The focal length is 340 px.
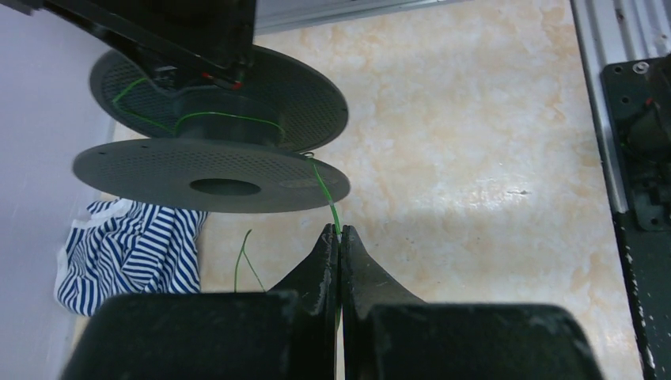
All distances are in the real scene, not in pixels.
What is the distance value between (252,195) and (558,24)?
44.9cm

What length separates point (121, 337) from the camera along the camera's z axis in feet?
0.102

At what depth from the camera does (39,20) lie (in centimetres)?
50.8

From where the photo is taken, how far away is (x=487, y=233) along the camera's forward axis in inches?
15.64

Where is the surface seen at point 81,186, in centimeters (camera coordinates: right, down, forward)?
(-42.5, -0.6, 55.4)

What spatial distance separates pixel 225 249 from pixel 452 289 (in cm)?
29.8

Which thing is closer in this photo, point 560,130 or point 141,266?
point 560,130

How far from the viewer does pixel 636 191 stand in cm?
36.4

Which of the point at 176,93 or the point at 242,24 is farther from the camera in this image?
the point at 176,93

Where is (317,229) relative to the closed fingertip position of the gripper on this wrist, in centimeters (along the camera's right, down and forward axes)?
(-3.0, 3.2, 29.6)

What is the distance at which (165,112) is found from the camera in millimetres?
273

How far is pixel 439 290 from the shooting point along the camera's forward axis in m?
0.394

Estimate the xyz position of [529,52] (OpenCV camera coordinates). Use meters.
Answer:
(0.246, -0.179, 0.441)

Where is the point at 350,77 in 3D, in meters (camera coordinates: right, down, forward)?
(0.013, -0.162, 0.494)

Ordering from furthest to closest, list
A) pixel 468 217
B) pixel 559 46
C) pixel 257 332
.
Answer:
pixel 559 46 > pixel 468 217 > pixel 257 332

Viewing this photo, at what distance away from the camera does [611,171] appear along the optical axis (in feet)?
1.256

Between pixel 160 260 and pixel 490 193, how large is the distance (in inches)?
16.55

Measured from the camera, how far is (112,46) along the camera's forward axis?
17.4cm

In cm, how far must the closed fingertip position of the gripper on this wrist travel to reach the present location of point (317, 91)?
13.2

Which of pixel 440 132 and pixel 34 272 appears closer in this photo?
pixel 440 132

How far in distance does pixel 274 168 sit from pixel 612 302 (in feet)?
1.232

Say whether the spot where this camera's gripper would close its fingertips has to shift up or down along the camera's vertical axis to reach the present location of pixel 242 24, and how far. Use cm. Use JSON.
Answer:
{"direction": "up", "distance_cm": 10.4}

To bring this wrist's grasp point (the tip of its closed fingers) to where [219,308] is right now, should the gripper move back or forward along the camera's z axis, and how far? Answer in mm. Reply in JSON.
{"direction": "back", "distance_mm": 116}

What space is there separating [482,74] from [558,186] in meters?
0.172

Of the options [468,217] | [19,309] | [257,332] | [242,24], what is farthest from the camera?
[19,309]

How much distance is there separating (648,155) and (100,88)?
1.686 ft

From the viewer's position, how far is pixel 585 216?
37.8 centimetres
